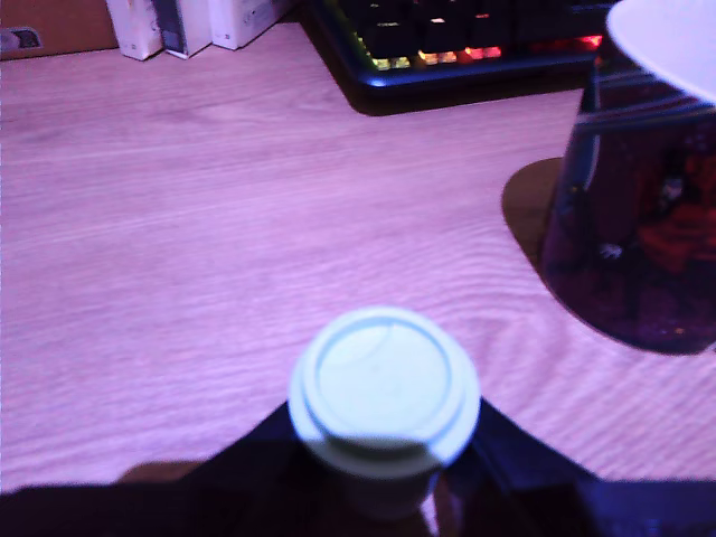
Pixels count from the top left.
**Question:** Between the coffee capsule near (384, 386) and the spot at pixel (109, 473), which is nearer the lens?
A: the coffee capsule near (384, 386) B: the spot at pixel (109, 473)
**Answer:** A

**Question:** How long would a straight line from the spot at pixel (405, 493) to the coffee capsule near (384, 386) be?
A: 4.3 cm B: 2.3 cm C: 0.6 cm D: 1.2 cm
**Answer:** B

**Question:** Going by depth from the camera, is the spot at pixel (405, 493) the nearer one relative to the spot at pixel (148, 429)?
A: No B: Yes
**Answer:** B

**Question:** Quick one: depth of the spot at pixel (286, 209)?
A: 10.3 cm B: 19.2 cm
**Answer:** B

**Question:** need distance the spot at pixel (312, 374) to the spot at pixel (596, 217)
A: 4.8 cm B: 38.0 cm C: 19.0 cm D: 9.6 cm
**Answer:** D

**Question:** Tell me if the spot at pixel (129, 282) is beyond 30 cm from the camera.
A: No B: Yes
**Answer:** A

**Question:** Which one is more in the foreground, the spot at pixel (312, 374) or the spot at pixel (596, 217)?
A: the spot at pixel (596, 217) B: the spot at pixel (312, 374)
**Answer:** B

